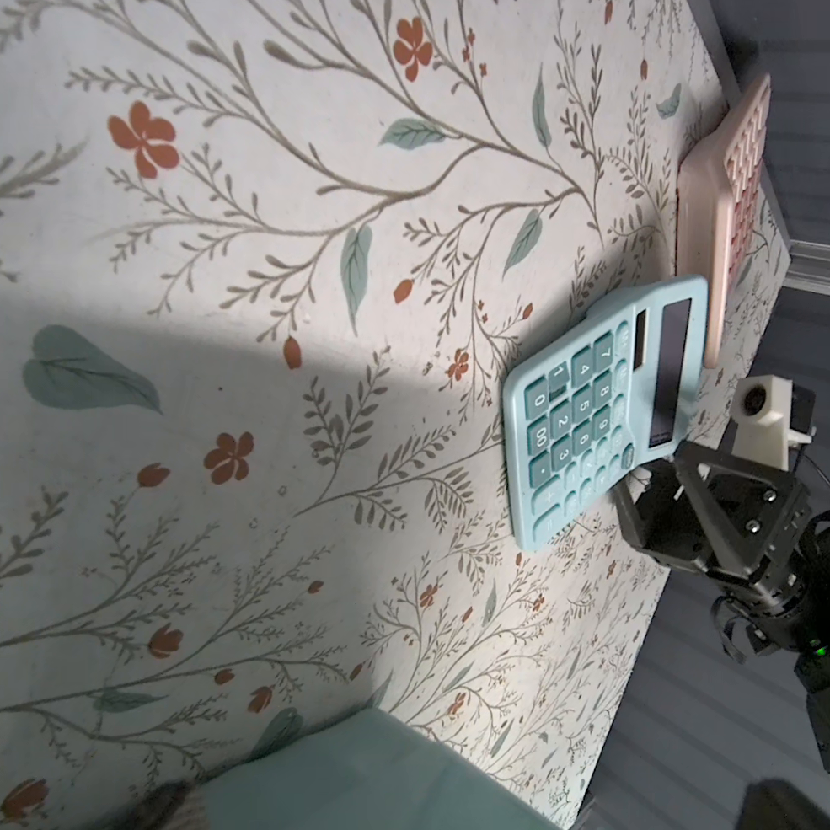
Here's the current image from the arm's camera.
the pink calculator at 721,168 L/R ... Right
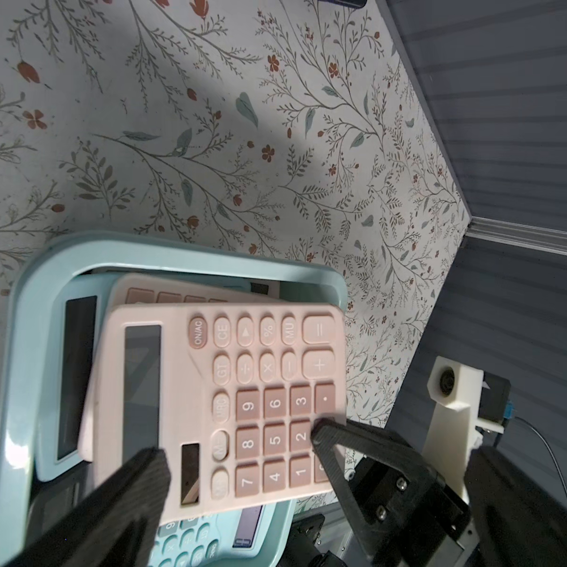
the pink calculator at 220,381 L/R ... Left
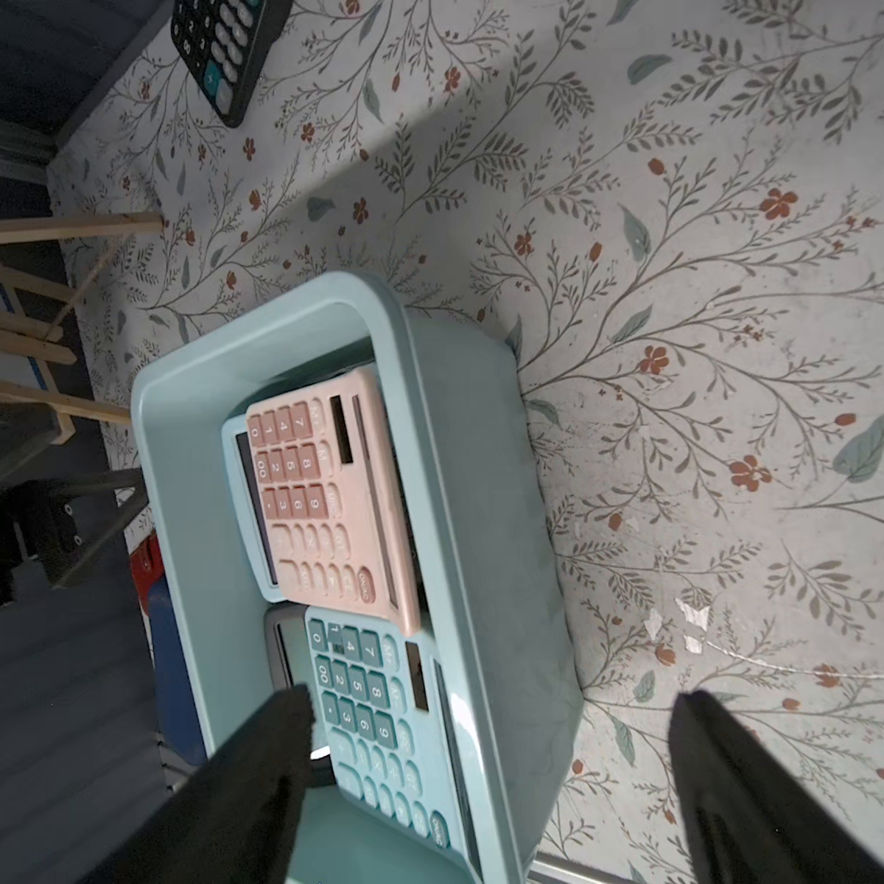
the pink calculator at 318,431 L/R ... Left
